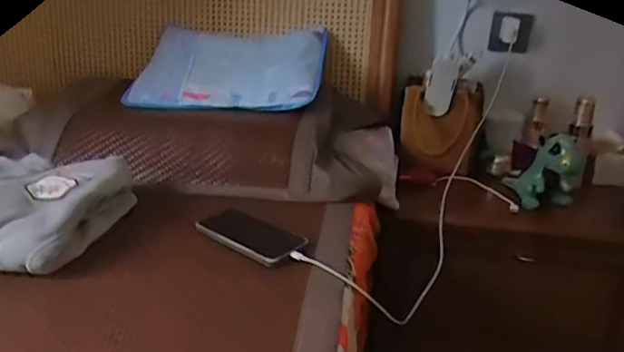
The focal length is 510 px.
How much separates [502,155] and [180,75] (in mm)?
699

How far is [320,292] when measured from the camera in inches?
23.56

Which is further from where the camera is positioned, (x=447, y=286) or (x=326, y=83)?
(x=326, y=83)

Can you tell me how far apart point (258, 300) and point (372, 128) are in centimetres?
58.2

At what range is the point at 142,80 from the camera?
1.069m

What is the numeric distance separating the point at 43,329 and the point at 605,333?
105.4 centimetres

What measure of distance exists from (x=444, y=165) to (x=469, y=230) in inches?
6.08

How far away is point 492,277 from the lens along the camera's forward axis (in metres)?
0.981

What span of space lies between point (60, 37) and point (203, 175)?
0.826m

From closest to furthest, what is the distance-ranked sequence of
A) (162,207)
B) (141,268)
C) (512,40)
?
(141,268), (162,207), (512,40)

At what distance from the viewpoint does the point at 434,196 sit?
98.9 centimetres

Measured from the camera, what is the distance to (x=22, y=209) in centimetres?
64.5

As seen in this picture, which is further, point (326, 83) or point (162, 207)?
point (326, 83)

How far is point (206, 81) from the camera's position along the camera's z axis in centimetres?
104.5

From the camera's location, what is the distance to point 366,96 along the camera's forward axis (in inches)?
45.55

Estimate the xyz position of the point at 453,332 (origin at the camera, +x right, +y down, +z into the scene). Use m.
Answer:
(0.306, 0.337, 1.107)

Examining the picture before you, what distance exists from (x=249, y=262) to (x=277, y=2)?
806mm

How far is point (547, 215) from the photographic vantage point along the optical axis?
37.19 inches

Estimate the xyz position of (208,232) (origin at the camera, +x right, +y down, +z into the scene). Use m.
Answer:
(-0.145, 0.079, 0.718)

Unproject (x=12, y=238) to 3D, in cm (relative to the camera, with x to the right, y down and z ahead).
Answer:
(-35.4, 7.3, 60.7)

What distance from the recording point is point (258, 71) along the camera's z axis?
1.075m

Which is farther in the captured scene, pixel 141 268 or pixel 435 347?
pixel 435 347

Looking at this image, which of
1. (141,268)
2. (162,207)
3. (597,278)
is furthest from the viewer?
(597,278)
